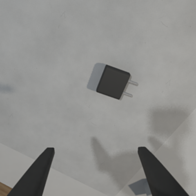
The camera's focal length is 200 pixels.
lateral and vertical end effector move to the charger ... Right 2.6 cm and up 3.3 cm.
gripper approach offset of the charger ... 11.3 cm.
